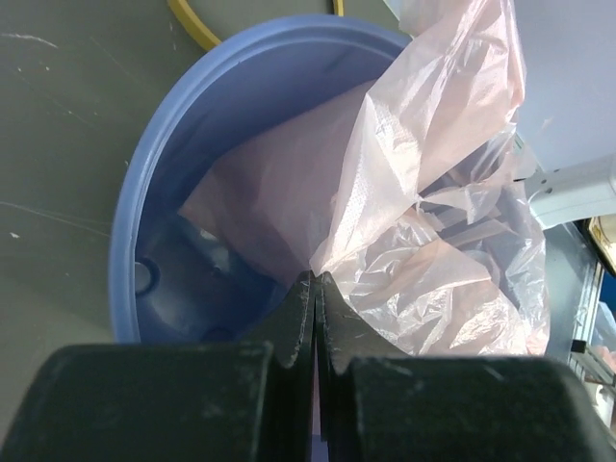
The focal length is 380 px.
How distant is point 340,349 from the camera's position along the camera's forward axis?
2.93 inches

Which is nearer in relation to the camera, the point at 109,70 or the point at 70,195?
the point at 70,195

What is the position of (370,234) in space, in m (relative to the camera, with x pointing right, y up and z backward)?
(0.024, -0.001, -0.155)

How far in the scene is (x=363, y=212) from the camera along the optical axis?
15.3 cm

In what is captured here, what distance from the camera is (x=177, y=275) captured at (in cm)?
38.8

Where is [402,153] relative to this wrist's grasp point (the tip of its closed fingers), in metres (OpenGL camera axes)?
(0.038, 0.053, -0.012)

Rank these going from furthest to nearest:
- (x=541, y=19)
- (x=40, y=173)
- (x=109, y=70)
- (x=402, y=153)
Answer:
(x=541, y=19)
(x=109, y=70)
(x=40, y=173)
(x=402, y=153)

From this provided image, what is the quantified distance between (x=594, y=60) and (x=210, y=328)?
685 mm

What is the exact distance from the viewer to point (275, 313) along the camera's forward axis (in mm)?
100

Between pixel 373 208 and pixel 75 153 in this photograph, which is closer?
pixel 373 208

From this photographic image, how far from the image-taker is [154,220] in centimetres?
37.9

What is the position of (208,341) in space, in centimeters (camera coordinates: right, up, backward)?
(-11.1, -11.6, -39.8)

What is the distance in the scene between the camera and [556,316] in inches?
31.18

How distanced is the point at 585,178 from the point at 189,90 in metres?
0.455

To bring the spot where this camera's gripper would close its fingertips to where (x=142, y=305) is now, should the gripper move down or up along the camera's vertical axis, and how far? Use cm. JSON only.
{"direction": "down", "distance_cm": 5.3}

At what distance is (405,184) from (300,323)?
9.2cm

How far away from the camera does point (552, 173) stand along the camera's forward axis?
0.467 m

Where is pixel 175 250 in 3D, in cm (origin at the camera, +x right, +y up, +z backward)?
(-14.3, -2.0, -39.0)

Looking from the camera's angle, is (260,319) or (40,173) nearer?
(40,173)

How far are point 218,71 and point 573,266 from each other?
0.956 m

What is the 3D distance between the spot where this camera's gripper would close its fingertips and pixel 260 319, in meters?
0.303

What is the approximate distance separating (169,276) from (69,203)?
113 mm

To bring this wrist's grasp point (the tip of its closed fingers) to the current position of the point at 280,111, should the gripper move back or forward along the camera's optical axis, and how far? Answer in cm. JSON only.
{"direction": "forward", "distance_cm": 9.4}

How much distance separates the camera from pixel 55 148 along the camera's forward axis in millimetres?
340

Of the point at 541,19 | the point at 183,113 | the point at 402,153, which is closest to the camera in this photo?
the point at 183,113

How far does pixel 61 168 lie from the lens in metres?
0.341

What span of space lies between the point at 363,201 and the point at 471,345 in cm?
9.2
